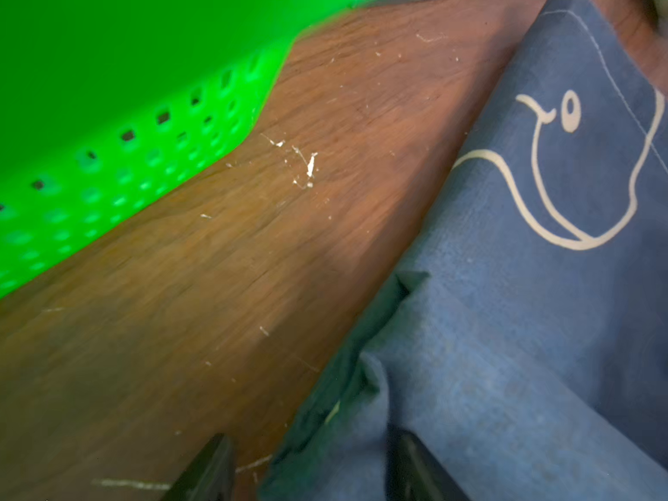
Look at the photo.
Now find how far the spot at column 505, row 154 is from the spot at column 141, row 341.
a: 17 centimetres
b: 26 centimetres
a

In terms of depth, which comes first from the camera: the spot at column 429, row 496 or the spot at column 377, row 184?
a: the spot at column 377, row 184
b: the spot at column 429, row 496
b

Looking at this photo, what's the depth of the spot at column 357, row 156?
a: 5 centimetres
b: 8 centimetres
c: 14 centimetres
c

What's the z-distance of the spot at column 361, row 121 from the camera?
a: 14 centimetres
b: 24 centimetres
a

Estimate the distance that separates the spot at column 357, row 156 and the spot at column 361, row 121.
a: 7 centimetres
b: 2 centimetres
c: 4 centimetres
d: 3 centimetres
b

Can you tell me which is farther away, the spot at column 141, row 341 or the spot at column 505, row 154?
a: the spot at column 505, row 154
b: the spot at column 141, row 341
a

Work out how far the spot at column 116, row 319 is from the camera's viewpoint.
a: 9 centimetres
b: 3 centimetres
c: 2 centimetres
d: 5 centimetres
a

